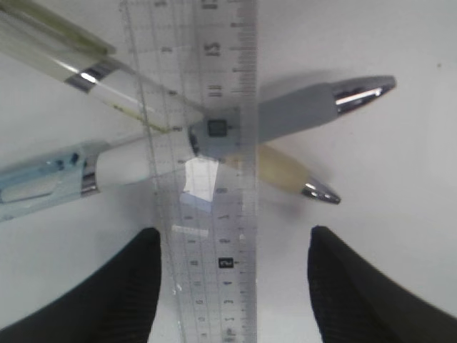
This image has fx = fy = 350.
<question>To have my jaws aim straight at the ruler, which way in my camera view: up or down?</question>
<answer>Down.</answer>
<question>Estimate the left/right move needed to align the gripper with the ruler. (Unit: centimetres)</question>
<answer>Left 0.7 centimetres.</answer>
